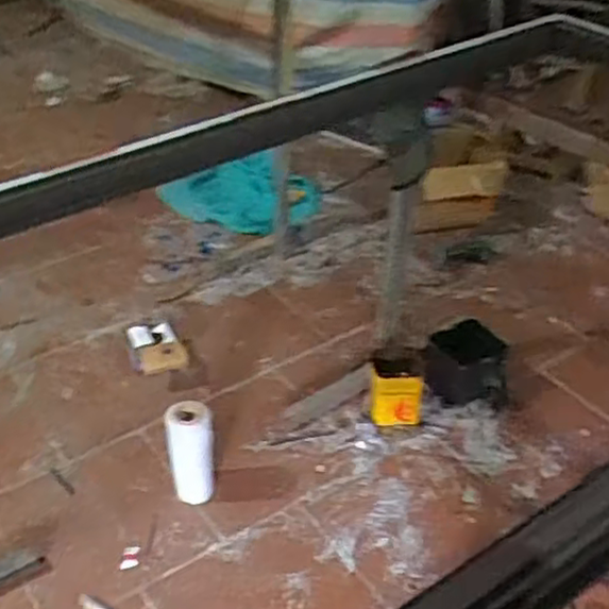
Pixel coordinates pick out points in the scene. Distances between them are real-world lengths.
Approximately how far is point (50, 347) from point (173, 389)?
354 millimetres

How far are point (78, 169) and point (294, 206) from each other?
167.0 centimetres

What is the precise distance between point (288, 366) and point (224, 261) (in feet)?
1.81

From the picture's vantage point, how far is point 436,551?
1627mm

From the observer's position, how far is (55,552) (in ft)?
5.05

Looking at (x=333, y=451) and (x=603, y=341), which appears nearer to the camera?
(x=333, y=451)

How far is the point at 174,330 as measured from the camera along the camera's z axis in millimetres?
1982

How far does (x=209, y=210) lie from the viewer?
8.443ft

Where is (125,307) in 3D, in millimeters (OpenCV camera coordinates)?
(-509, 8, 2149)

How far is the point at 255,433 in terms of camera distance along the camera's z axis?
1.82m

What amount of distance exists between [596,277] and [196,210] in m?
1.32

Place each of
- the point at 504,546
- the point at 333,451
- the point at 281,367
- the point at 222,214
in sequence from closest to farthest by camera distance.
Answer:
the point at 504,546
the point at 333,451
the point at 281,367
the point at 222,214

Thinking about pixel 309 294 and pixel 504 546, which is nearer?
pixel 504 546

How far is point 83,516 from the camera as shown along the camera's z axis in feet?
5.24

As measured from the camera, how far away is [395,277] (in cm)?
242.2

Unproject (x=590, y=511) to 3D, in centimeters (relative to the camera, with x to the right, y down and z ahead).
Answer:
(23.2, 16.9, 63.3)

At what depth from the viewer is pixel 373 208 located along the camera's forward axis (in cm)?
295.0

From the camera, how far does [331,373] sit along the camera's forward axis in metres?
2.04

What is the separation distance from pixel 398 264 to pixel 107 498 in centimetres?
122.2

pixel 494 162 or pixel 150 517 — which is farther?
pixel 494 162

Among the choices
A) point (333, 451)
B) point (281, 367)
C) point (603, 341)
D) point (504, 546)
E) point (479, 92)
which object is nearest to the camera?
point (504, 546)

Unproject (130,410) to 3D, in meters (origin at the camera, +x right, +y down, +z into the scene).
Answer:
(-0.452, 0.275, 1.940)

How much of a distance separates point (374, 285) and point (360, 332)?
0.30 meters
